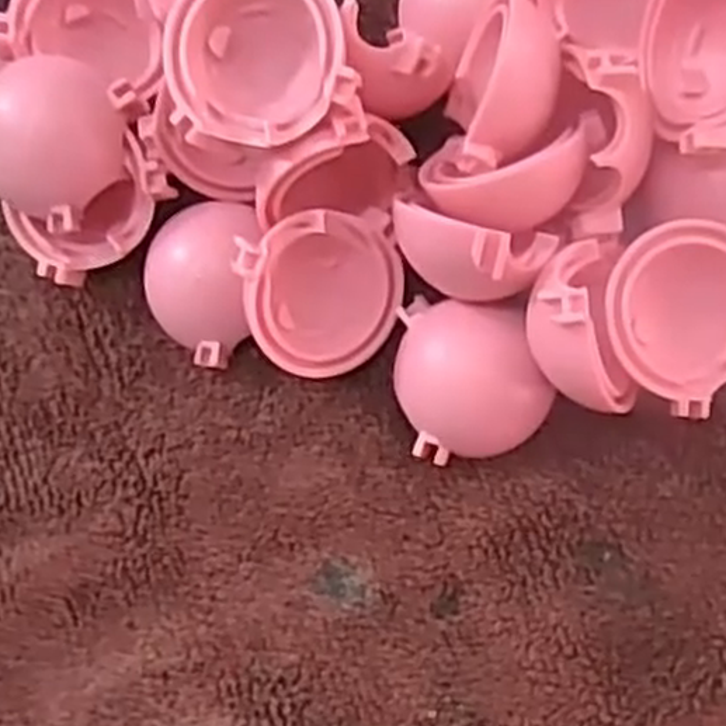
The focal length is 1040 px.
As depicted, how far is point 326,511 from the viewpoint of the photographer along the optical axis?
0.194m

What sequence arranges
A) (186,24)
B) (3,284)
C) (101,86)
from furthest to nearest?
1. (3,284)
2. (101,86)
3. (186,24)

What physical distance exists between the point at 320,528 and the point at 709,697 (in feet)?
0.248

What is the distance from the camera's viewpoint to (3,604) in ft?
0.661

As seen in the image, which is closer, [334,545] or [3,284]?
[334,545]

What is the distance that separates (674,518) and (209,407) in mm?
90

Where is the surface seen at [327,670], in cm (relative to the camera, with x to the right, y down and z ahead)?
(-0.6, 5.6, 18.7)

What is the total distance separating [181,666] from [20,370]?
0.067 m

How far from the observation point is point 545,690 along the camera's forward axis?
0.179 m

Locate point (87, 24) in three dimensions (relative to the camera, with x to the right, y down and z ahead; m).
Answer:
(-0.054, -0.066, 0.214)

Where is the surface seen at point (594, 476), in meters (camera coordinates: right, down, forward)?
(0.042, 0.021, 0.184)

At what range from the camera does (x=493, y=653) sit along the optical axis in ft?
0.601

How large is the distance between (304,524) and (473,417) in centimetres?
3.8

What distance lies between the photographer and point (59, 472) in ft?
0.678

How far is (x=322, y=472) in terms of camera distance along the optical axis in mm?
196

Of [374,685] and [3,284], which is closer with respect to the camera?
[374,685]

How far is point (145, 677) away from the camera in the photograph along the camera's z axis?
0.195m

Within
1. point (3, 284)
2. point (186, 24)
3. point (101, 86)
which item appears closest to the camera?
point (186, 24)

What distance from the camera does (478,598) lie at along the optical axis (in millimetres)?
185

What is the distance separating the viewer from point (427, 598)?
7.36 inches

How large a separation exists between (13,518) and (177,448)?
0.036 m

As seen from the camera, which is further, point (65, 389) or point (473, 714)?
point (65, 389)
